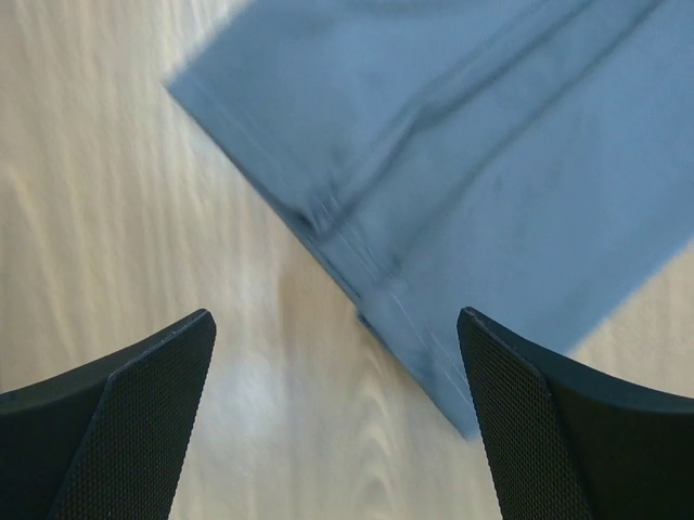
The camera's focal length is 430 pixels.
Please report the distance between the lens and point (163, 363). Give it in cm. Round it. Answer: 11 cm
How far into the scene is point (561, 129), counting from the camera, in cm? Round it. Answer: 21 cm
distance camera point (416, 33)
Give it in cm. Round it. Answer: 20 cm
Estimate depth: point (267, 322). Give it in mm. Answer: 212 mm
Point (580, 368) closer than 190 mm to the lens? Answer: Yes
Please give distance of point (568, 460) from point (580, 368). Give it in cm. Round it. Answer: 2 cm
